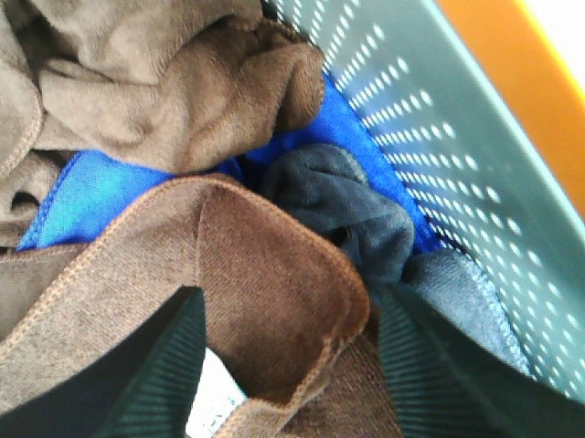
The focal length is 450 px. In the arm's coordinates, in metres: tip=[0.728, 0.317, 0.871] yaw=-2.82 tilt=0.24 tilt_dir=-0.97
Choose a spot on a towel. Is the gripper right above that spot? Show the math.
Towel: pixel (256, 260)
Going straight down, the gripper lands at: (295, 273)
Offset right in the image: about -0.015 m
Offset up in the image: about 0.003 m
Image right, in the arm's axes = (cos(yaw), sin(yaw)) = (cos(-2.82), sin(-2.82)) = (-0.949, -0.316)
Image up, in the arm's axes = (-sin(yaw), cos(yaw)) = (0.316, -0.949)
Move = offset right * image right + offset up * image up = -0.015 * (-0.949, -0.316) + 0.003 * (0.316, -0.949) = (0.015, 0.002) m
Goal = tip + move = (0.728, 0.317) + (0.015, 0.002) = (0.743, 0.319) m
Length of the move = sqrt(0.015^2 + 0.002^2) = 0.015 m
Lined up (within 0.02 m)? 0.015 < 0.02, so yes
